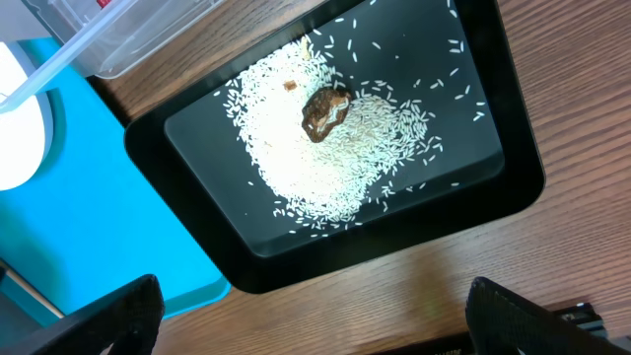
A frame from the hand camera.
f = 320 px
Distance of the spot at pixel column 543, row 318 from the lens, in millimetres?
67 mm
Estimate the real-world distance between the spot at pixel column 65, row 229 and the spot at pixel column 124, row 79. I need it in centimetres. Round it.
20 cm
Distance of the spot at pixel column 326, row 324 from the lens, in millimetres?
369 mm
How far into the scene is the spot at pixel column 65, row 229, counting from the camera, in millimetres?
351 mm
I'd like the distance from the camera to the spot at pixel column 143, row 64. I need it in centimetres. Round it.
26 cm
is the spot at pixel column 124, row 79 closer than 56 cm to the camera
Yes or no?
Yes
